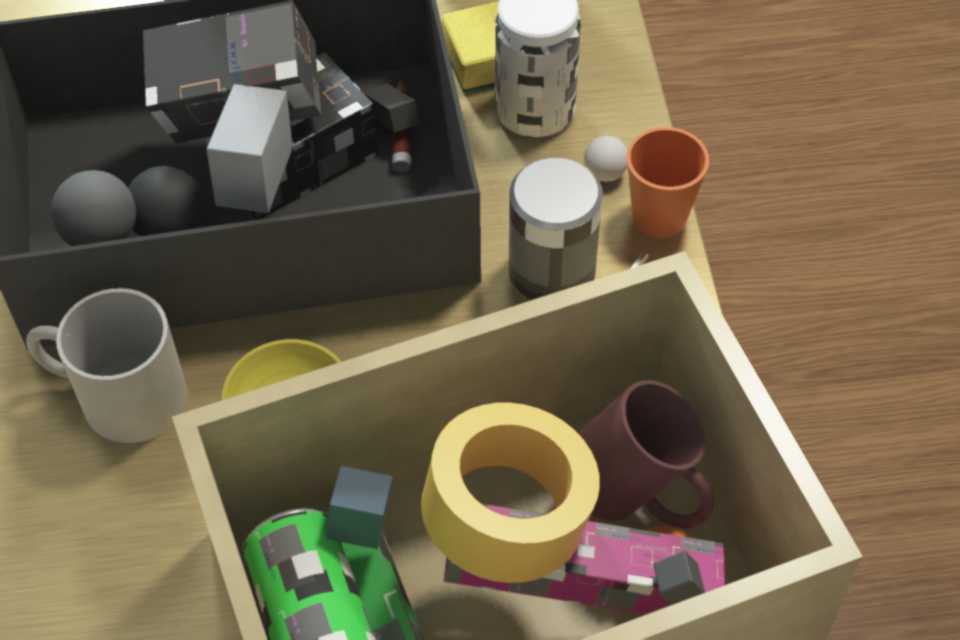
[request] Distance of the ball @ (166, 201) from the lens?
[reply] Around 1.28 m
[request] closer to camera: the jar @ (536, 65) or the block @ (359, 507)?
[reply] The block
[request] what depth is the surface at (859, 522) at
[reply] Around 2.04 m
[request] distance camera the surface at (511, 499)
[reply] Around 1.20 m
